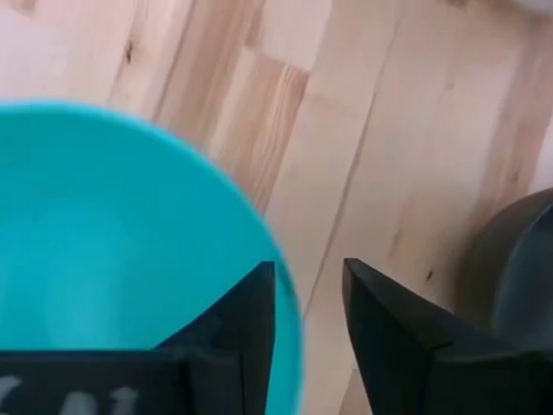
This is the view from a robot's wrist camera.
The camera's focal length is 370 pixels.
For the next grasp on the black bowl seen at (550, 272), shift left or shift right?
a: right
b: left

a

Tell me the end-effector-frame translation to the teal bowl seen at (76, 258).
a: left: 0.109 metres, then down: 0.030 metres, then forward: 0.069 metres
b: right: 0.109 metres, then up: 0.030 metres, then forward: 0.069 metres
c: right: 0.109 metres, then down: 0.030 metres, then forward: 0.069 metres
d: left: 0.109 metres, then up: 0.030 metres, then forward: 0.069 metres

a

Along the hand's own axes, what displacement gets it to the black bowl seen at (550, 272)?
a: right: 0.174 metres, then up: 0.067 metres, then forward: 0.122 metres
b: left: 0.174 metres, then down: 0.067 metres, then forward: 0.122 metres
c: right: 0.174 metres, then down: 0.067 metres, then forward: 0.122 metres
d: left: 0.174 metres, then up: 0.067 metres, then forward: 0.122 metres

c

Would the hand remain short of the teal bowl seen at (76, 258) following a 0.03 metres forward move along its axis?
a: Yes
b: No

a

